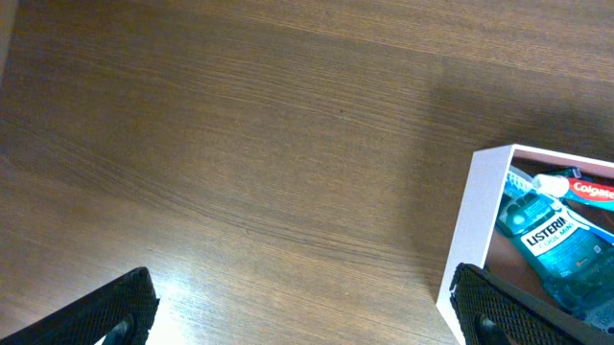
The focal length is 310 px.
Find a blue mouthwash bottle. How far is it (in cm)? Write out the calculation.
Location: (568, 254)
Edges: (536, 271), (593, 225)
Apparent size = sqrt((593 - 536)^2 + (271 - 225)^2) = 73 px
Physical size ≈ 7.2 cm
Depth = focal length * physical size / apparent size = 310 * 7.2 / 73 = 30.6 cm
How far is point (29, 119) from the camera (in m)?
0.464
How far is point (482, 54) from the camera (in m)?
0.367
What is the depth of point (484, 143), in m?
0.365
